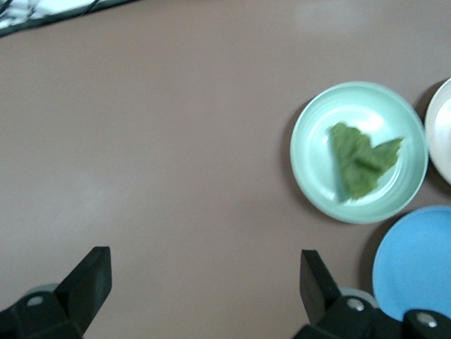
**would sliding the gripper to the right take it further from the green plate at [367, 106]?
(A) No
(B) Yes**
(A)

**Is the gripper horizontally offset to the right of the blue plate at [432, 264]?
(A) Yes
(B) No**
(B)

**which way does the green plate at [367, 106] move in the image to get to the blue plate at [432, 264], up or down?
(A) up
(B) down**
(B)

